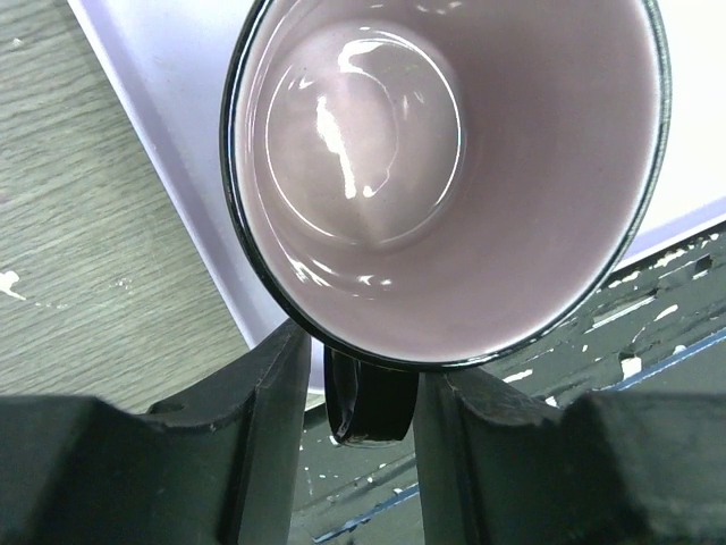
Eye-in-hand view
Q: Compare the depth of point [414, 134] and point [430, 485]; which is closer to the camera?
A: point [430, 485]
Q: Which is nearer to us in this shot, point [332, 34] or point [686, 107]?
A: point [332, 34]
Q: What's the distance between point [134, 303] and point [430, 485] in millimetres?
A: 122 mm
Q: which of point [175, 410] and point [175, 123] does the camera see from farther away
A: point [175, 123]
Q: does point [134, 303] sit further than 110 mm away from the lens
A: yes
